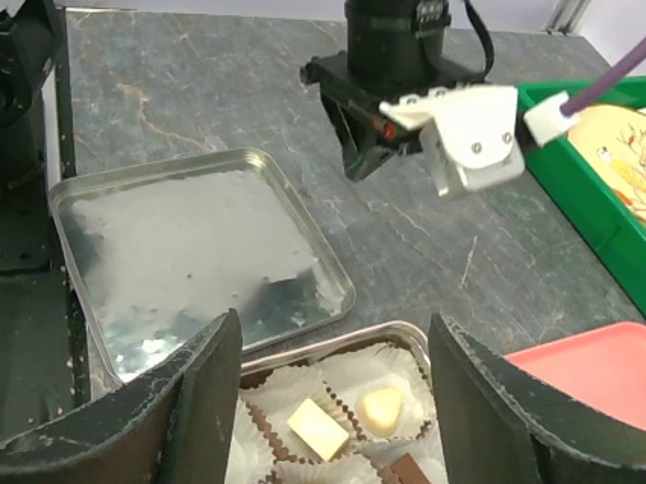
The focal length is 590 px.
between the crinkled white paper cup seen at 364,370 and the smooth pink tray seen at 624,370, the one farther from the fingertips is the smooth pink tray.
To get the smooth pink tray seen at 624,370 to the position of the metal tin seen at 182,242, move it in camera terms 352 mm to the left, 104 mm up and 21 mm back.
